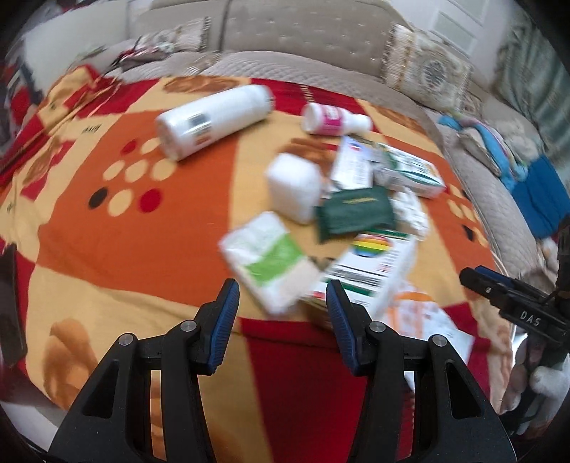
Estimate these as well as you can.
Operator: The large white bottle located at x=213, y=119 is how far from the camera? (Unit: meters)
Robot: 0.253
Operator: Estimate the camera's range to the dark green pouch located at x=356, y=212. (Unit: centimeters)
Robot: 22.2
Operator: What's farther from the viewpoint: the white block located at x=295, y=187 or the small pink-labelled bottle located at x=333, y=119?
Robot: small pink-labelled bottle
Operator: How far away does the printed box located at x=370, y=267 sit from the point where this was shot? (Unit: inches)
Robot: 6.6
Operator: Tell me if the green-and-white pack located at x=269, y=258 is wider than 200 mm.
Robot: No.
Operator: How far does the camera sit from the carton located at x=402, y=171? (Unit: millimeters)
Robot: 248
